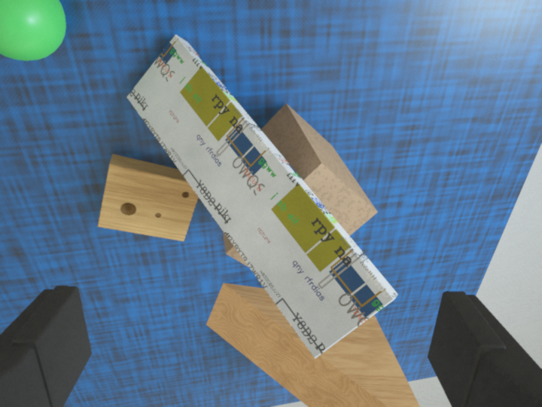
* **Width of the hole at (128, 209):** 1.1 cm
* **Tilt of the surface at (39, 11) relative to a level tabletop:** 48 deg
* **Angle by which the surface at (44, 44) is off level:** 51 deg
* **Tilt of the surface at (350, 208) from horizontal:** 0 deg
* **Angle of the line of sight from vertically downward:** 36 deg
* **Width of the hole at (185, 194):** 0.5 cm
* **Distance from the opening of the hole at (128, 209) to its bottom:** 1.3 cm
